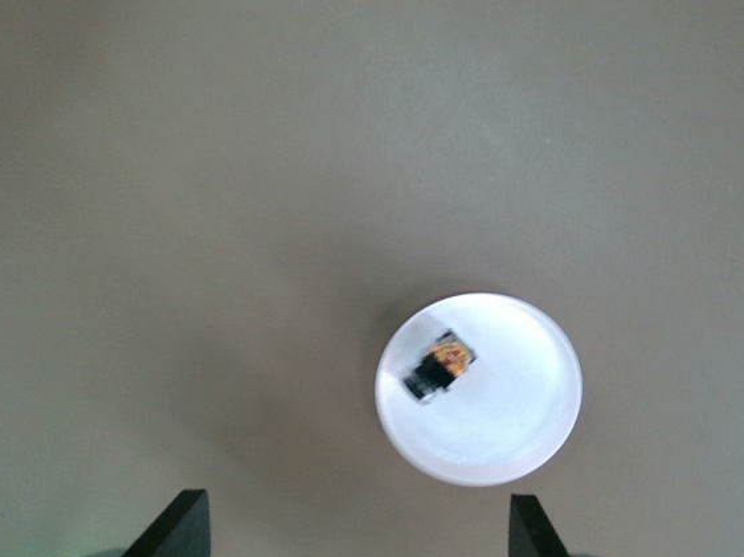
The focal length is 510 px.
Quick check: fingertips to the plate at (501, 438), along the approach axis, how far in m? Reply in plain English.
The forward offset of the plate at (501, 438) from the gripper's fingertips along the approach axis is 0.317 m.
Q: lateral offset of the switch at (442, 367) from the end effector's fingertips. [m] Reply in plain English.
The left/right gap between the gripper fingers and the switch at (442, 367) measures 0.053 m to the right.
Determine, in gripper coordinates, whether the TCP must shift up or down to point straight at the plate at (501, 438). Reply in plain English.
In the end effector's frame, pointing straight at the plate at (501, 438) requires the gripper to move down.
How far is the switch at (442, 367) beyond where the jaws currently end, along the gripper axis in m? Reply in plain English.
For the fingertips to be even with the switch at (442, 367), the arm must advance 0.287 m.
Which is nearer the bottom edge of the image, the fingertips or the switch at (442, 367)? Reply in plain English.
The fingertips are nearer the bottom of the image than the switch at (442, 367).
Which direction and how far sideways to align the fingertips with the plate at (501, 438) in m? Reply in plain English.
For the fingers to line up with the plate at (501, 438), the hand should shift 0.113 m to the right.
